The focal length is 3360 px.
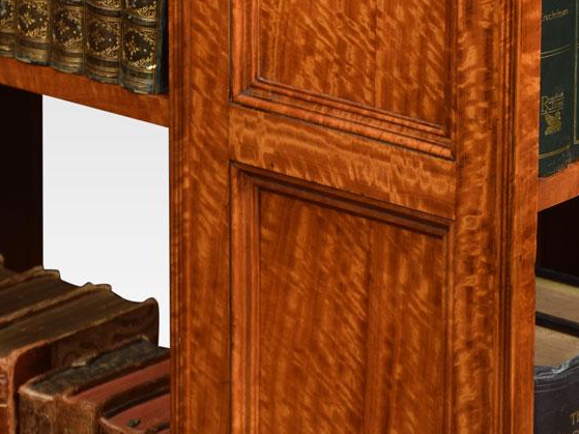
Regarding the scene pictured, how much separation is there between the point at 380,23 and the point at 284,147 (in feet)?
0.60

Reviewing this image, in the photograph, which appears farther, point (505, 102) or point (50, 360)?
point (50, 360)

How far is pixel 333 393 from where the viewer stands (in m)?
3.39

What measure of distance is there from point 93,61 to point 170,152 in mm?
141

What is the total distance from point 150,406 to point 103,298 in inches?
10.1

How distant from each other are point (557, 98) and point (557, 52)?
5 cm

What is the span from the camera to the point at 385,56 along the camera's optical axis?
3249 mm

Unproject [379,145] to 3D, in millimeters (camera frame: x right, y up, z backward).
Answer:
(87, 69, -3263)

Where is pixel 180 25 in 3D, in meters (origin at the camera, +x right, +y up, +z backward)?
(-0.11, 0.19, -3.40)

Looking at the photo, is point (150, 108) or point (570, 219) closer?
point (150, 108)

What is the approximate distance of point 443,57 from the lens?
3201 millimetres

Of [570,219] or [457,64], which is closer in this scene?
[457,64]

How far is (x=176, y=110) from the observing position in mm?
3431

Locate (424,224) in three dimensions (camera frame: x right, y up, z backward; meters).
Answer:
(0.13, -0.01, -3.26)

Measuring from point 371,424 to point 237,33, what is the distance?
0.41 metres

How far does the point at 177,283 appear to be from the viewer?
347 cm

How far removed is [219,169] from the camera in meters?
3.40

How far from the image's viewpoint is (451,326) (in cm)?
326

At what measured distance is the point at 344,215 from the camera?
10.9ft

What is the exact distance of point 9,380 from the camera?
375 centimetres

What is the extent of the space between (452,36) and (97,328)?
0.83m
